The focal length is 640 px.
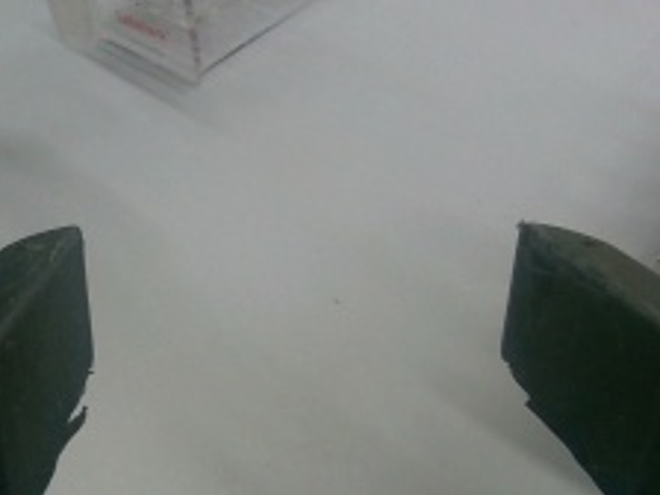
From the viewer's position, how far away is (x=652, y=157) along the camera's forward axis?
276 mm

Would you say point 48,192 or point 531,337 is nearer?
point 531,337

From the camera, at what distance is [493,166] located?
0.271m

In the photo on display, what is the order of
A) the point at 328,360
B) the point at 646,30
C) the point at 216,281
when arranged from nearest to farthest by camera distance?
1. the point at 328,360
2. the point at 216,281
3. the point at 646,30

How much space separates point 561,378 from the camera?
0.092 metres

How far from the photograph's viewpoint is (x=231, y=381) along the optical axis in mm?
201

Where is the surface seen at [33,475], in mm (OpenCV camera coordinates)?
(-36, 28, 73)

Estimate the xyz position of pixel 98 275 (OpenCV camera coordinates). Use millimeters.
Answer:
(-86, 10, 229)

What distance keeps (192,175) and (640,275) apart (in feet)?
0.675

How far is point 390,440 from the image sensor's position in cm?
19.0

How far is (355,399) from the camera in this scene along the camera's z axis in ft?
0.652

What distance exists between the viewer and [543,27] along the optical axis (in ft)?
1.118

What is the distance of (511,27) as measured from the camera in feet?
1.120

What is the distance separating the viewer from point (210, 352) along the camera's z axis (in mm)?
209

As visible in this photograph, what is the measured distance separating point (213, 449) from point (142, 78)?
20.1 centimetres

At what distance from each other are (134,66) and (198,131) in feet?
0.217

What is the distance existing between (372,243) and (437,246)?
24 millimetres

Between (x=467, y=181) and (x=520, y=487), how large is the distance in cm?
12.5

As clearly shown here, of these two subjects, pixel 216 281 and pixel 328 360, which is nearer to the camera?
pixel 328 360

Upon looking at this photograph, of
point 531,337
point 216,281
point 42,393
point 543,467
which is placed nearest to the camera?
point 42,393

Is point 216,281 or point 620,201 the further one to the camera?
point 620,201

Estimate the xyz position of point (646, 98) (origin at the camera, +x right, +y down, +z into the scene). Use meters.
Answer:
(0.137, -0.065, 0.301)

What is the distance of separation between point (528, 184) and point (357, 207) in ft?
0.225
